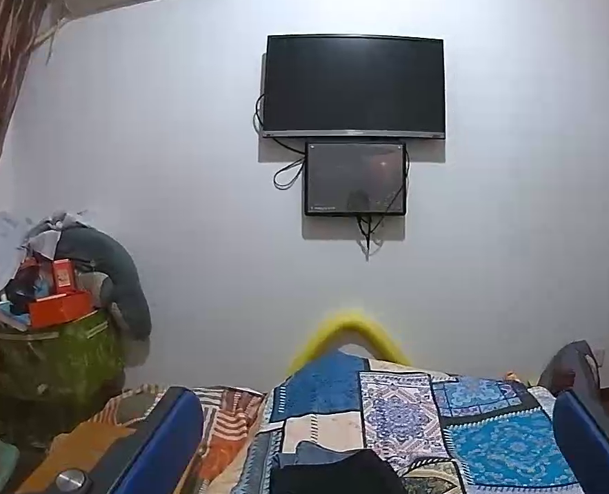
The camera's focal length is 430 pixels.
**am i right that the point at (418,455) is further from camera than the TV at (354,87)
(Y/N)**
N.

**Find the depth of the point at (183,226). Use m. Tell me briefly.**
1.77 m, roughly.

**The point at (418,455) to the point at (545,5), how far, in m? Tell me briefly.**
About 2.06 m, straight-line.

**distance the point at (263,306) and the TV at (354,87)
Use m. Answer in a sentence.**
I'd say 0.98 m.

